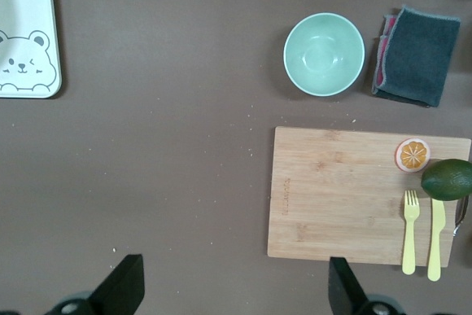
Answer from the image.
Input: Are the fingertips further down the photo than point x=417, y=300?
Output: no
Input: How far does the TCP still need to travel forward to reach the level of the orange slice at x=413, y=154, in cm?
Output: around 35.9 cm
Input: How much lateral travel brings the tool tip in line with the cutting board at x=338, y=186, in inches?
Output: right: 5.8 in
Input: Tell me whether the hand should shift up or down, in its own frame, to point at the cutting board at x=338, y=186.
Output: down
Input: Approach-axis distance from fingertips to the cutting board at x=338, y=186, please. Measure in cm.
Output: around 37.3 cm
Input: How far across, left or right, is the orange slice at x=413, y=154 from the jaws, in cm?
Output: right: 26.9 cm
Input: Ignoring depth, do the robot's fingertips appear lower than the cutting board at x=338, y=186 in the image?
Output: yes
